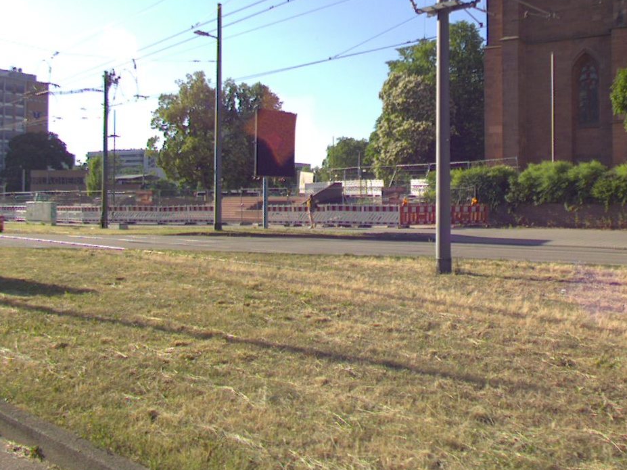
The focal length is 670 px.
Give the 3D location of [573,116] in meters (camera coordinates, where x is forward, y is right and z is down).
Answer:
(42.85, 17.08, -7.52)

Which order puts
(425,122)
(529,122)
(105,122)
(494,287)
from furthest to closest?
(425,122) > (529,122) > (105,122) > (494,287)

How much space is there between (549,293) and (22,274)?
1051 centimetres

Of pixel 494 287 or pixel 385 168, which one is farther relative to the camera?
pixel 385 168

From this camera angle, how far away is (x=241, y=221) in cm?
4651

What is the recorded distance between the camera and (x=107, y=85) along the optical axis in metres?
36.9

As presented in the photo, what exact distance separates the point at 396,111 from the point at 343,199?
1627cm

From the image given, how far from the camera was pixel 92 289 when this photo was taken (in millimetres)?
12041

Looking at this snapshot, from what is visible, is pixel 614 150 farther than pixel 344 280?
Yes

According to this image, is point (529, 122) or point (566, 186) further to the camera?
point (529, 122)

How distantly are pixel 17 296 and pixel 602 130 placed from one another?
3892 cm

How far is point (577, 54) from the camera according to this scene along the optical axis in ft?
138

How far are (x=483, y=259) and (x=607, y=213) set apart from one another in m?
13.7

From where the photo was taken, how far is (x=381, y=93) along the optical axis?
213ft

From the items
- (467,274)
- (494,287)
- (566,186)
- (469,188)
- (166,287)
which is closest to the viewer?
(494,287)

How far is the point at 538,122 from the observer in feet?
143

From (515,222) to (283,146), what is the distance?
1153cm

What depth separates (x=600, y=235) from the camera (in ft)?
88.2

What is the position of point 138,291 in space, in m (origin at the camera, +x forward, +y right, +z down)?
(11.70, -2.93, 0.92)

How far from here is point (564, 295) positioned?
10.3m

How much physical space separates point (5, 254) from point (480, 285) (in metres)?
16.2

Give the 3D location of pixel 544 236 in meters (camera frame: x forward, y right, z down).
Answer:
(27.52, 9.60, 0.05)

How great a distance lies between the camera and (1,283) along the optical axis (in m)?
12.7
